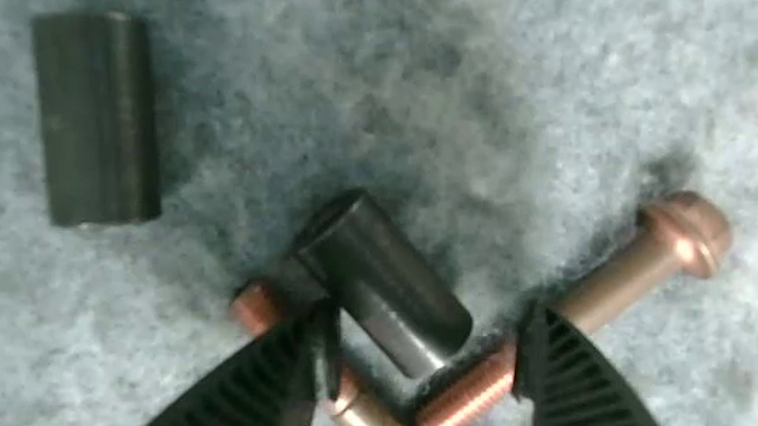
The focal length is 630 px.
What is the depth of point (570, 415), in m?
0.094
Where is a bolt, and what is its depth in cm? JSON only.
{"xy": [685, 232], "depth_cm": 13.3}
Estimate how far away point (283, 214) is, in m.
0.125
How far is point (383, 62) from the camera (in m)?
0.125
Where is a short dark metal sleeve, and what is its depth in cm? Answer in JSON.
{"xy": [94, 80], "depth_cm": 10.2}
